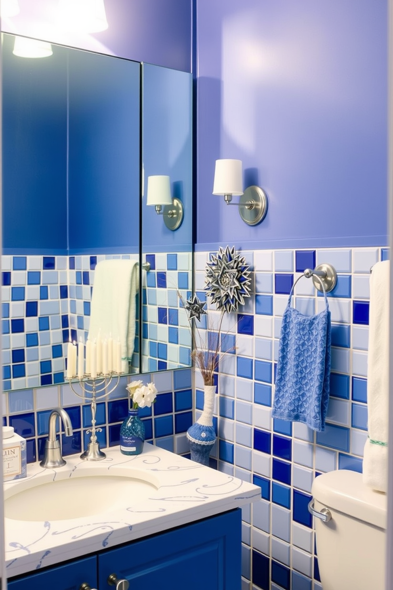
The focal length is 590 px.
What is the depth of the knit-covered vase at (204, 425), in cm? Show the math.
Opposite edges: (204, 385), (203, 465)
Real size ≈ 26.3 cm
Size in pixels = √((204 − 203)² + (465 − 385)²) = 80 px
Distance = focal length × real size ÷ size in pixels = 590 × 26.3 ÷ 80 = 194.0 cm
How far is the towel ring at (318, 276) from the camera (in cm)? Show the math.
Opposite edges: (304, 275), (337, 275)
Real size ≈ 9.0 cm
Size in pixels = 337 − 304 = 33 px
Distance = focal length × real size ÷ size in pixels = 590 × 9.0 ÷ 33 = 160.9 cm
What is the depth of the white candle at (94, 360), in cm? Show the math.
Opposite edges: (93, 341), (93, 378)
Real size ≈ 11.3 cm
Size in pixels = 378 − 341 = 37 px
Distance = focal length × real size ÷ size in pixels = 590 × 11.3 ÷ 37 = 180.2 cm
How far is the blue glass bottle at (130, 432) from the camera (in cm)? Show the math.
Opposite edges: (132, 409), (132, 455)
Real size ≈ 14.4 cm
Size in pixels = 455 − 409 = 46 px
Distance = focal length × real size ÷ size in pixels = 590 × 14.4 ÷ 46 = 184.7 cm
